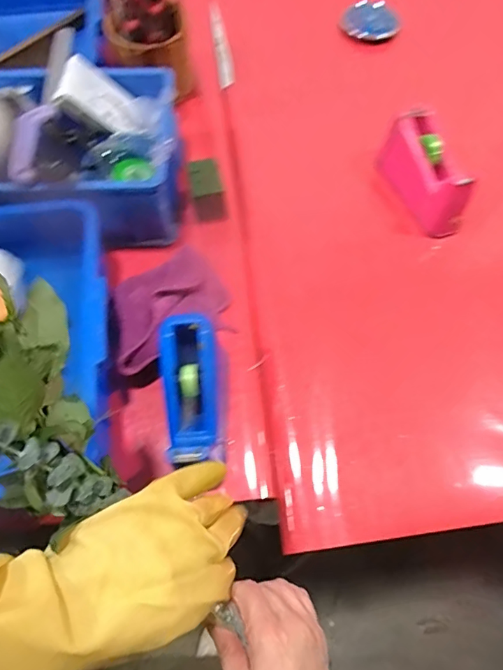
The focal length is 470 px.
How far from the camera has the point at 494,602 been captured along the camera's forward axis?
121.0 centimetres

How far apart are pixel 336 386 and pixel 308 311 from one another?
13.0 centimetres

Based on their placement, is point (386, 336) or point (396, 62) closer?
point (386, 336)

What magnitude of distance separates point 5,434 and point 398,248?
0.668 metres

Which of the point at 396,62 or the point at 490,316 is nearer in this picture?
the point at 490,316

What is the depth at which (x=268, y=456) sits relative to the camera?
63.0cm

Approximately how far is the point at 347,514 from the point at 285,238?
1.454 feet

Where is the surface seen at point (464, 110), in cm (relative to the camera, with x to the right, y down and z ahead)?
(43.8, -46.1, 95.6)

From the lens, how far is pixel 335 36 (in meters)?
1.007

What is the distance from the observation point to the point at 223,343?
26.72 inches

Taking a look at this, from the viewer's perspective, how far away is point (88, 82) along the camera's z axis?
2.309 feet

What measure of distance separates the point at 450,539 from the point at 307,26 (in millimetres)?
1308

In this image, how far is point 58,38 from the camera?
2.520 feet

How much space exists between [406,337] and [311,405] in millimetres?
179

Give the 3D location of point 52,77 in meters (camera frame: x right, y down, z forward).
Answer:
(-0.303, -0.391, 0.708)

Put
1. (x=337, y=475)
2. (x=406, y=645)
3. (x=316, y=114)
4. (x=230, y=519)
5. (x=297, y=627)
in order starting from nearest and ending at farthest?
1. (x=297, y=627)
2. (x=230, y=519)
3. (x=337, y=475)
4. (x=316, y=114)
5. (x=406, y=645)

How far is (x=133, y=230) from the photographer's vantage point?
72.6 centimetres

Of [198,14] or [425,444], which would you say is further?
[198,14]

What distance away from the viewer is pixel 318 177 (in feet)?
2.842

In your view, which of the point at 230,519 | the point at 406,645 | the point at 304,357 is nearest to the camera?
the point at 230,519

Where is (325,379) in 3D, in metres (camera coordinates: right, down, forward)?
(0.106, 0.064, 0.668)

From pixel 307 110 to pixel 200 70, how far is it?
0.227 meters

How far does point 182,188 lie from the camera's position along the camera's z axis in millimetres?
793
